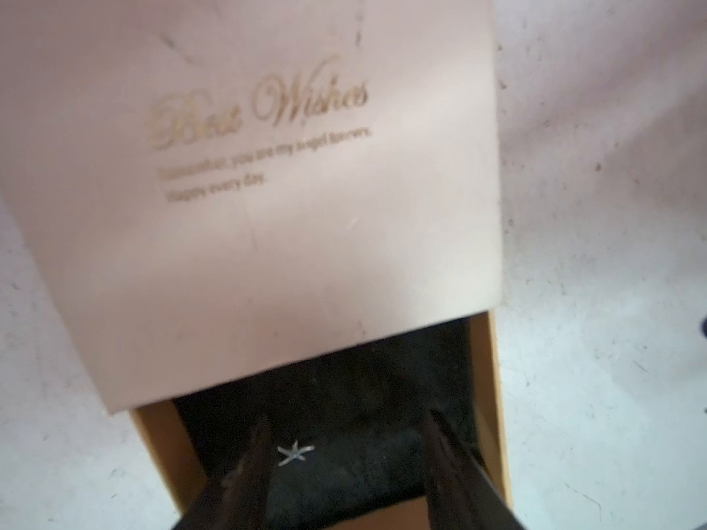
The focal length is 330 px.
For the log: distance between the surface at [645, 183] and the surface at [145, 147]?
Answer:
15.1 centimetres
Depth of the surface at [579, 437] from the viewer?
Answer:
15.1 centimetres
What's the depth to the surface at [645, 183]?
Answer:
11.6 centimetres
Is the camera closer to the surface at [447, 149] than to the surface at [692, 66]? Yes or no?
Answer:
yes
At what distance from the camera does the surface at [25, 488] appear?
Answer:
10.9 centimetres
